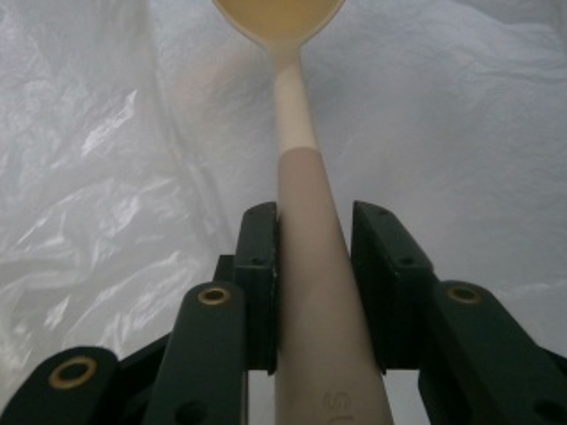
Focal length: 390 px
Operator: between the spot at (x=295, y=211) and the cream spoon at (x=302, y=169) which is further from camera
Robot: The cream spoon at (x=302, y=169)
